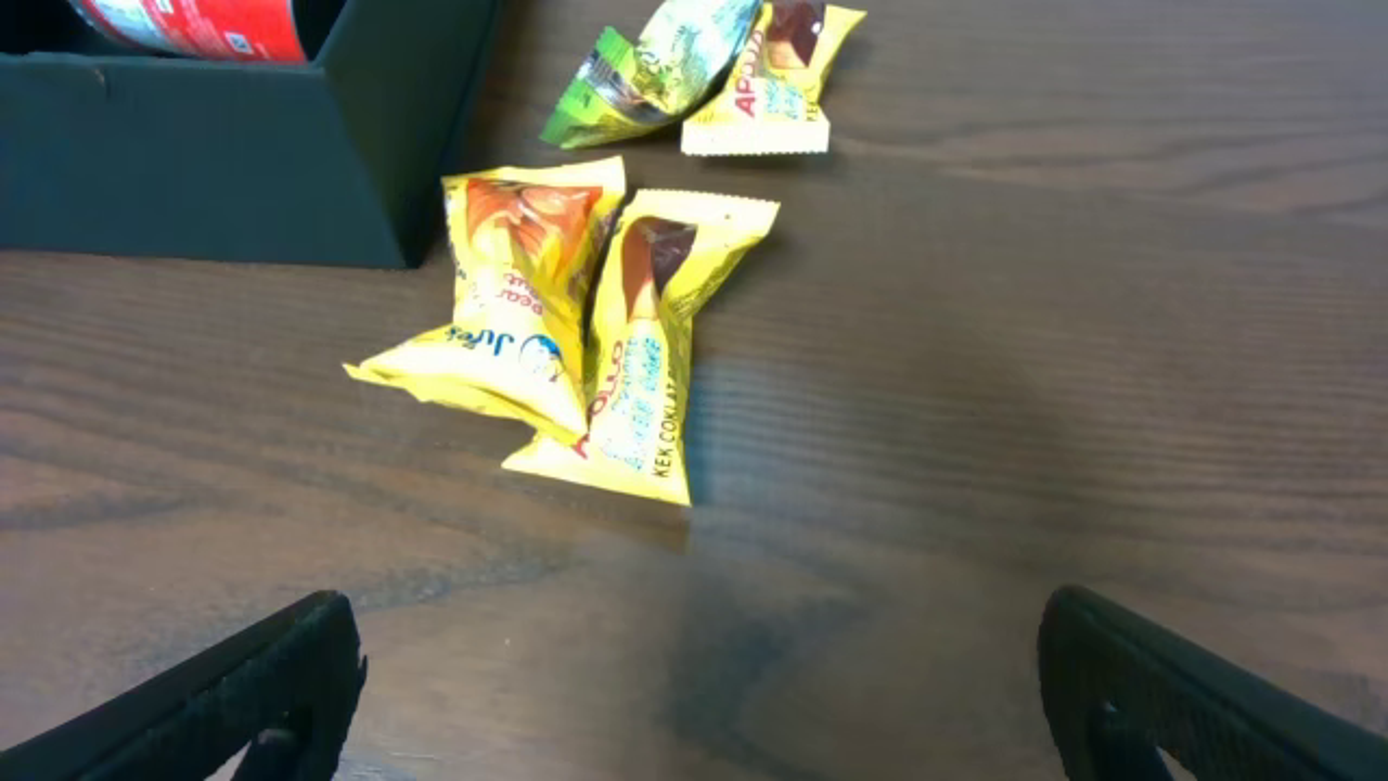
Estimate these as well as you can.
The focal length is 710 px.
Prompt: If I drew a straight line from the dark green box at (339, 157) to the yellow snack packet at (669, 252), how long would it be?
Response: 9.9 cm

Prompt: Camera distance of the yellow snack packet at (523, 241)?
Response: 20.7 cm

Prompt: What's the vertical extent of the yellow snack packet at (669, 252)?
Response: 3.0 cm

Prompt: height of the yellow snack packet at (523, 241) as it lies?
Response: 3.8 cm

